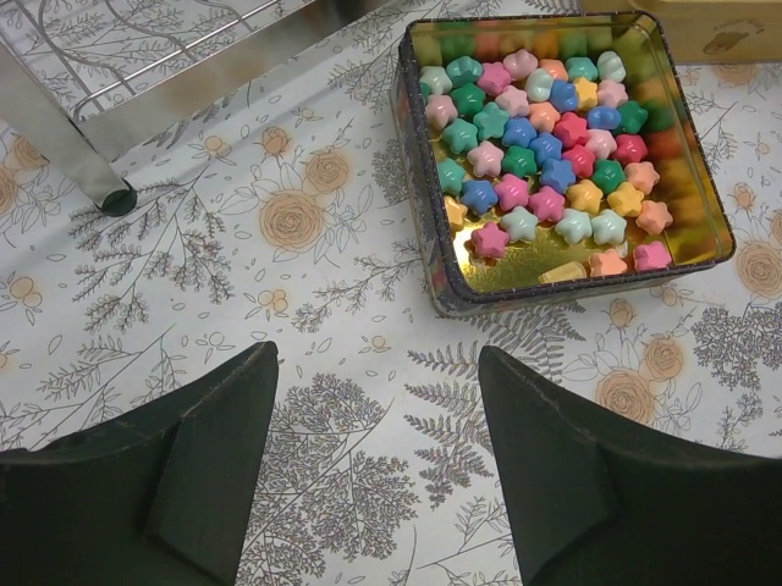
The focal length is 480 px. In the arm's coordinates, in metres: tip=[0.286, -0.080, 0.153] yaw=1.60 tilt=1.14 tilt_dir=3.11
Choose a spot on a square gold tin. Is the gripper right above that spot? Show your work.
Square gold tin: at (466, 286)
Spot straight below the gripper: (350, 388)
Error right in the image: about 0.055 m
Error up in the image: about 0.048 m
Image right, in the arm's axes = (cos(yaw), sin(yaw)) = (cos(1.60), sin(1.60)) = (-0.029, 1.000)
Image up, in the arm's axes = (-sin(yaw), cos(yaw)) = (-1.000, -0.029)
Move = error right * image right + error up * image up = 0.055 * (-0.029, 1.000) + 0.048 * (-1.000, -0.029) = (-0.050, 0.054) m
New position = tip + move = (0.286, -0.080) + (-0.050, 0.054) = (0.236, -0.026) m
Length of the move = sqrt((-0.050)^2 + 0.054^2) = 0.074 m
Lined up (within 0.02 m)? 0.074 >= 0.02, so no
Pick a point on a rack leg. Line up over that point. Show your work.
Rack leg: at (31, 110)
Spot straight below the gripper: (350, 388)
Error right in the image: about -0.141 m
Error up in the image: about 0.104 m
Image right, in the arm's axes = (cos(yaw), sin(yaw)) = (cos(1.60), sin(1.60)) = (-0.029, 1.000)
Image up, in the arm's axes = (-sin(yaw), cos(yaw)) = (-1.000, -0.029)
Move = error right * image right + error up * image up = -0.141 * (-0.029, 1.000) + 0.104 * (-1.000, -0.029) = (-0.100, -0.144) m
New position = tip + move = (0.286, -0.080) + (-0.100, -0.144) = (0.186, -0.224) m
Length of the move = sqrt((-0.100)^2 + (-0.144)^2) = 0.175 m
Already lined up (within 0.02 m)? 0.175 >= 0.02, so no
